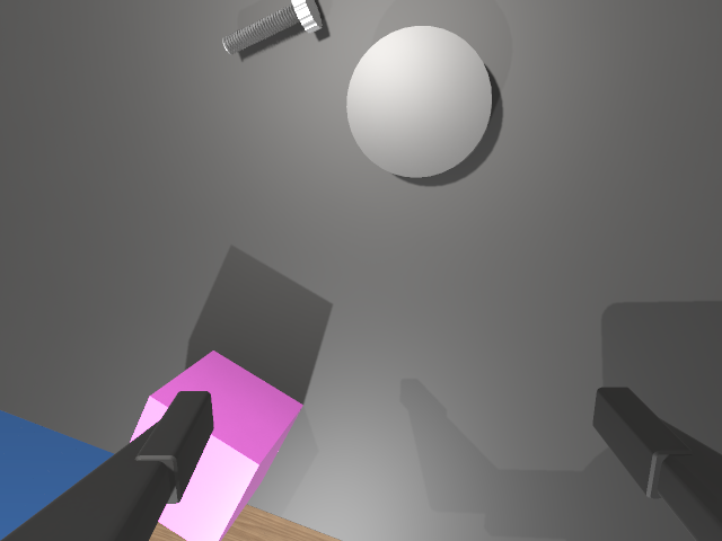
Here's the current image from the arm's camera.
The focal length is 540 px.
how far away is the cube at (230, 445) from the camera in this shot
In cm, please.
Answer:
It's about 22.7 centimeters away.
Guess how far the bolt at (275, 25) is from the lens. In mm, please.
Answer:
Approximately 228 millimeters.
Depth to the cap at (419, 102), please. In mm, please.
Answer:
It's about 215 millimeters away.
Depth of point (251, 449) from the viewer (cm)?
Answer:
Its depth is about 23.1 centimeters.
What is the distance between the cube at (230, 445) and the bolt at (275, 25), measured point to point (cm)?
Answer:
That's roughly 18.0 centimeters.
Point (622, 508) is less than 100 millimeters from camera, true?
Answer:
nope
